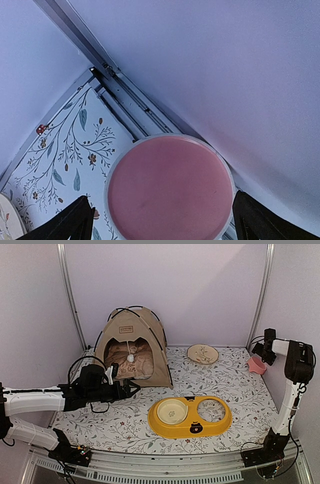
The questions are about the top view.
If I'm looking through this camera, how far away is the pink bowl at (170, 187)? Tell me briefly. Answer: 0.147 m from the camera.
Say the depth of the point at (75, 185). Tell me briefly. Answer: About 0.203 m from the camera.
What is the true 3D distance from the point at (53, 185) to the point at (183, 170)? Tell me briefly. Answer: About 0.200 m.
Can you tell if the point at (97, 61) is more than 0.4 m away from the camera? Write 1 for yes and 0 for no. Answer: 0
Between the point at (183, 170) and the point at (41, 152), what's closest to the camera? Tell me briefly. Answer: It's the point at (183, 170).
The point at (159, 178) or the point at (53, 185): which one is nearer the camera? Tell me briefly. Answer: The point at (159, 178) is in front.
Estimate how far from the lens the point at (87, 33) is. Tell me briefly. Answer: I'd estimate 0.206 m.
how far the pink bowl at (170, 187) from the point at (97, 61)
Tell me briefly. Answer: approx 0.225 m
